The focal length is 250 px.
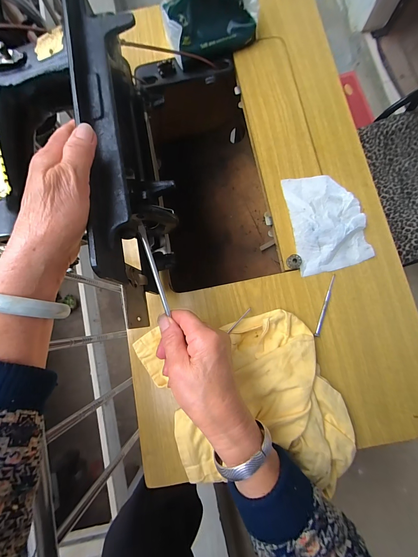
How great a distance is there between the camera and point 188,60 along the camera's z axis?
0.438 m

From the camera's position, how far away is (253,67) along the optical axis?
44.3 cm

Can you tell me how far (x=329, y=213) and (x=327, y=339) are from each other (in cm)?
19.4

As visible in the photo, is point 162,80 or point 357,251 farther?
point 162,80

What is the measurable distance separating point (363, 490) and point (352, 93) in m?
1.747

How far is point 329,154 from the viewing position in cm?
41.2

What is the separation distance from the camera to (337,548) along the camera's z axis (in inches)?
9.19

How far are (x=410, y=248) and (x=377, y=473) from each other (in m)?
0.884

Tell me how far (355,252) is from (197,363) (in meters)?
0.303

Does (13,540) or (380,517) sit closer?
(13,540)

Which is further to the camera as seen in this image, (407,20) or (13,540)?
(407,20)

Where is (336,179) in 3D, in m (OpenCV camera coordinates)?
(0.210, -0.162, 0.408)

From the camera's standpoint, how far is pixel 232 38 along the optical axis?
43.0cm

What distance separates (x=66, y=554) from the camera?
91.6cm

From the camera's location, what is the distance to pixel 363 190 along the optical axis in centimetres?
40.1

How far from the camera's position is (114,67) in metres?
0.299

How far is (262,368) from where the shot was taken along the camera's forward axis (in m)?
0.329

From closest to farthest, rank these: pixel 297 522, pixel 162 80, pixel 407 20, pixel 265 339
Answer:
pixel 297 522 < pixel 265 339 < pixel 162 80 < pixel 407 20

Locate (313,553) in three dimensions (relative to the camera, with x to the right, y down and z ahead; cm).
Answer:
(9.6, 25.2, 22.8)

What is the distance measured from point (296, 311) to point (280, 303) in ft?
0.083

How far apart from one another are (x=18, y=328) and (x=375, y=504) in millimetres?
1353

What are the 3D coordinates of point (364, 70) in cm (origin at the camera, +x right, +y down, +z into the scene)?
(76.7, -102.2, 122.2)

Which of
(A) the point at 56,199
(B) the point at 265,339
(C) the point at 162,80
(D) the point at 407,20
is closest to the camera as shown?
(A) the point at 56,199
